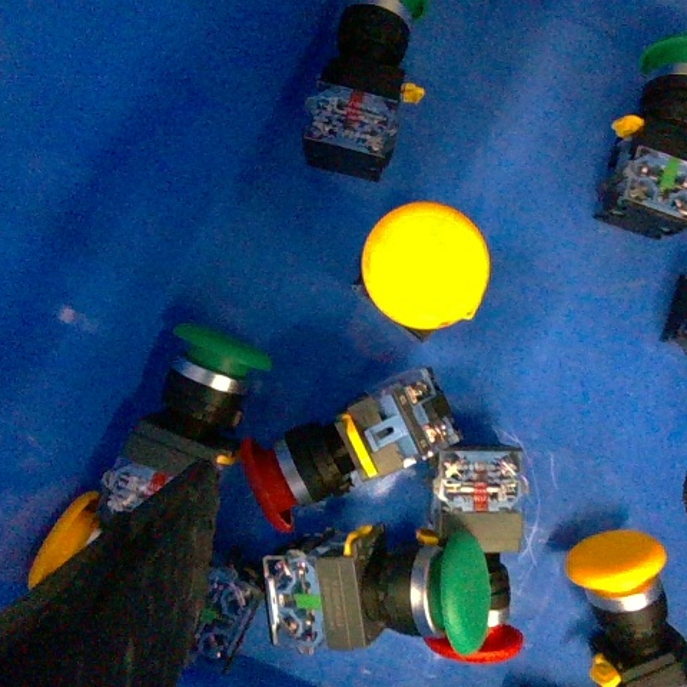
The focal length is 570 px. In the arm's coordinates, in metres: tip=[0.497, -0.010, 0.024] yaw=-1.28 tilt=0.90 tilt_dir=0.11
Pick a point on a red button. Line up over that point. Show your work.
Red button: at (266, 484)
Where the gripper would land: (333, 521)
Offset right in the picture ≈ -0.027 m
Offset up in the picture ≈ 0.009 m
Picture right, in the arm's axes = (cos(yaw), sin(yaw)) = (cos(-1.28), sin(-1.28)) = (0.287, -0.958)
Picture up, in the arm's axes = (-sin(yaw), cos(yaw)) = (0.958, 0.287)
Move = offset right × picture right + offset up × picture up = -0.027 × (0.287, -0.958) + 0.009 × (0.958, 0.287) = (0.001, 0.028) m
Target = tip + move = (0.497, -0.010) + (0.001, 0.028) = (0.498, 0.018) m
Distance to move = √(0.001² + 0.028²) = 0.028 m
Lined up to begin with (within 0.02 m)? 0.028 ≥ 0.02, so no
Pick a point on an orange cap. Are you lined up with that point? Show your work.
Orange cap: at (616, 563)
Where the gripper would land: (333, 521)
Offset right in the picture ≈ 0.098 m
Offset up in the picture ≈ -0.014 m
Picture right, in the arm's axes = (cos(yaw), sin(yaw)) = (cos(-1.28), sin(-1.28)) = (0.287, -0.958)
Picture up, in the arm's axes = (-sin(yaw), cos(yaw)) = (0.958, 0.287)
Move = offset right × picture right + offset up × picture up = 0.098 × (0.287, -0.958) + (-0.014) × (0.958, 0.287) = (0.015, -0.098) m
Target = tip + move = (0.497, -0.010) + (0.015, -0.098) = (0.512, -0.108) m
Distance to move = √(0.015² + (-0.098)²) = 0.099 m
Lined up (within 0.02 m)? 0.099 ≥ 0.02, so no
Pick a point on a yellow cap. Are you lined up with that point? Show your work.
Yellow cap: at (427, 265)
Where the gripper would land: (333, 521)
Offset right in the picture ≈ 0.008 m
Offset up in the picture ≈ 0.061 m
Picture right, in the arm's axes = (cos(yaw), sin(yaw)) = (cos(-1.28), sin(-1.28)) = (0.287, -0.958)
Picture up, in the arm's axes = (-sin(yaw), cos(yaw)) = (0.958, 0.287)
Move = offset right × picture right + offset up × picture up = 0.008 × (0.287, -0.958) + 0.061 × (0.958, 0.287) = (0.061, 0.010) m
Target = tip + move = (0.497, -0.010) + (0.061, 0.010) = (0.558, 0.000) m
Distance to move = √(0.061² + 0.010²) = 0.062 m
Lined up (within 0.02 m)? 0.062 ≥ 0.02, so no
